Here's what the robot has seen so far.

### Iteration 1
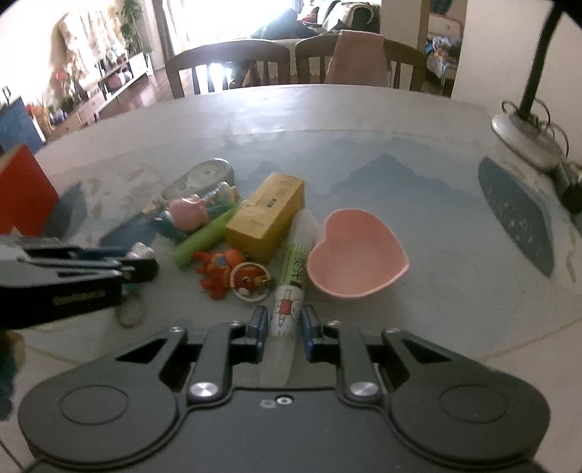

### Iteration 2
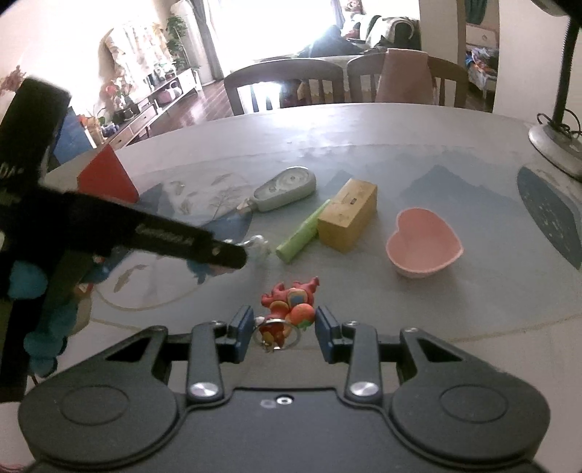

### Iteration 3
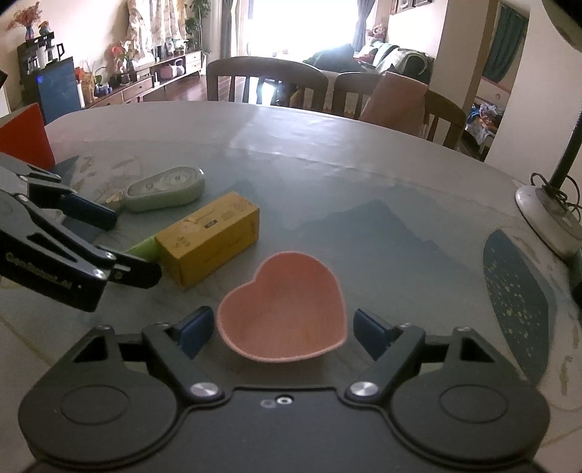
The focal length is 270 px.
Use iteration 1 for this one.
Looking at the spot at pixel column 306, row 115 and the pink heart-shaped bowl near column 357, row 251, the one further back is the spot at pixel column 306, row 115.
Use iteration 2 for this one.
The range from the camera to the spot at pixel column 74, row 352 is 0.23 m.
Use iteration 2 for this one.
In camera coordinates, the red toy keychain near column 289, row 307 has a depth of 0.14 m.
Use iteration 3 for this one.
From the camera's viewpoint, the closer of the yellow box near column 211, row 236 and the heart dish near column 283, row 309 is the heart dish.
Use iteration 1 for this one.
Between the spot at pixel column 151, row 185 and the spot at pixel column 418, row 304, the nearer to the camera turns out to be the spot at pixel column 418, row 304.
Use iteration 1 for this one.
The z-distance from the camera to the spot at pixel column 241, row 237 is 0.19 m.
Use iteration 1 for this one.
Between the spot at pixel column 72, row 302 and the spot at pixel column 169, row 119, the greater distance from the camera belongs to the spot at pixel column 169, row 119.
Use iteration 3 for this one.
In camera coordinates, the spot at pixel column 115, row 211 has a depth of 0.22 m.
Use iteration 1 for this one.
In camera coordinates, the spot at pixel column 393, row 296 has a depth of 0.18 m.
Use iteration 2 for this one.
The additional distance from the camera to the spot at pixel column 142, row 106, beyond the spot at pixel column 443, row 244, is 2.37 m.
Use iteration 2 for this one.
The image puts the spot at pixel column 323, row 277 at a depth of 0.24 m.
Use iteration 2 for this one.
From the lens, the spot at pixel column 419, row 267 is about 0.21 m away.
